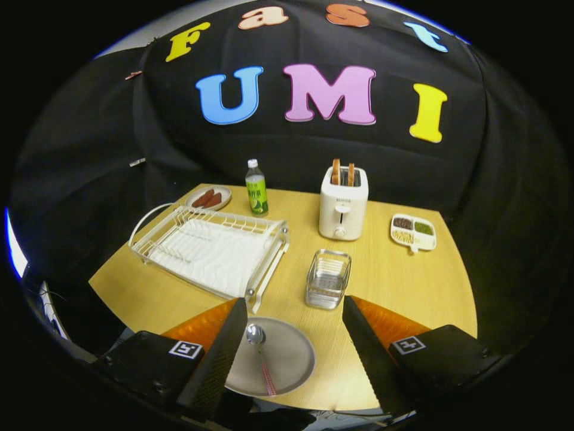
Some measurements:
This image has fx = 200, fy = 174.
[INFO] viewer distance to the green drink bottle at [256, 188]: 583 millimeters
[INFO] point-to-point distance the small metal basket at [328, 278]–the spoon at [260, 353]: 228 millimeters
[INFO] lens-to-white toaster at [343, 203] distance: 454 millimeters
